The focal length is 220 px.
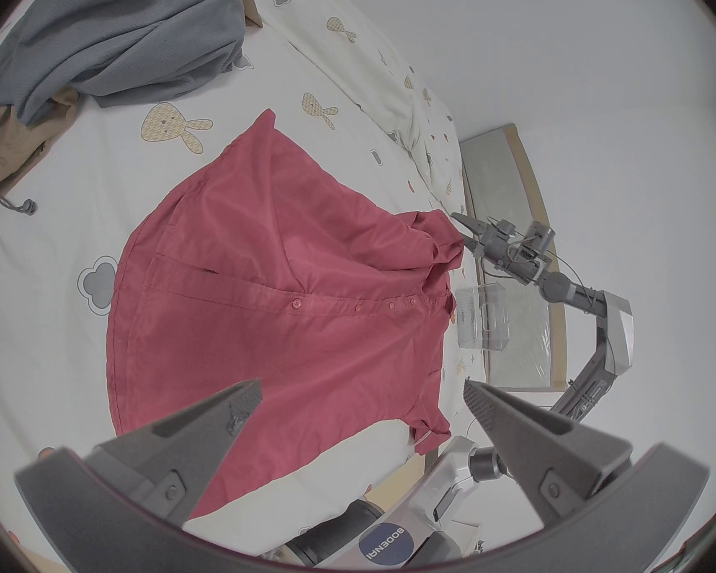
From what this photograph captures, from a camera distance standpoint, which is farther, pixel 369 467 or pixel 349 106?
pixel 349 106

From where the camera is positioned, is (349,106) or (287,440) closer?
(287,440)

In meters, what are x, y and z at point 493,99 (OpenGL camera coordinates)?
(0.734, 0.998, -0.803)

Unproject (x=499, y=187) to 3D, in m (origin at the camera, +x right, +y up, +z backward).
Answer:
(0.782, 0.539, -0.998)

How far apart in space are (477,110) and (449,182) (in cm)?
77.2

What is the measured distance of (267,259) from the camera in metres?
0.219

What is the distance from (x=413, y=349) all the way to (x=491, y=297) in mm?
386

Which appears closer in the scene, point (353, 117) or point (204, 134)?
point (204, 134)

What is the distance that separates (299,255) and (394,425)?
0.365 m

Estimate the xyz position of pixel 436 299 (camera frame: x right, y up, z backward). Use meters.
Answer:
(0.199, -0.033, -0.531)

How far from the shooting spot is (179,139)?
163 mm

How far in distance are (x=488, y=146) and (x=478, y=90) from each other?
0.364 meters

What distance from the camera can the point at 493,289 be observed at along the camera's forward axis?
63.6 cm

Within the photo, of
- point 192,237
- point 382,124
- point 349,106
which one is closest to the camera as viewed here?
point 192,237

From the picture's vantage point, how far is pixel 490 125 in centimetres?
99.6

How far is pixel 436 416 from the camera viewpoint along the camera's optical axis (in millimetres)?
441

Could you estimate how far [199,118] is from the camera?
176 millimetres

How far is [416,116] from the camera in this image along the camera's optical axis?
19.16 inches

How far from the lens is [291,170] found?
246 millimetres

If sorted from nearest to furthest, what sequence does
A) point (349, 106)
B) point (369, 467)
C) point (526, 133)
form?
point (369, 467), point (349, 106), point (526, 133)

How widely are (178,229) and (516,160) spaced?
1.478 metres

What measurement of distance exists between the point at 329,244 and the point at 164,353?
23.2 centimetres

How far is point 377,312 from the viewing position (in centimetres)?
37.1
